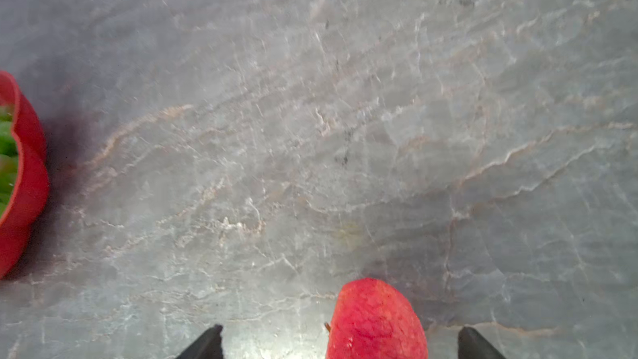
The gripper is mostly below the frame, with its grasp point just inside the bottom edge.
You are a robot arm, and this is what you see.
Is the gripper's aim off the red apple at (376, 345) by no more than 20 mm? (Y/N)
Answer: N
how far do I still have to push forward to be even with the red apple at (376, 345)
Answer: 0.8 in
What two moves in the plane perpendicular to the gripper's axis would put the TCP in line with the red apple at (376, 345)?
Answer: right by 0.8 in, down by 1.3 in
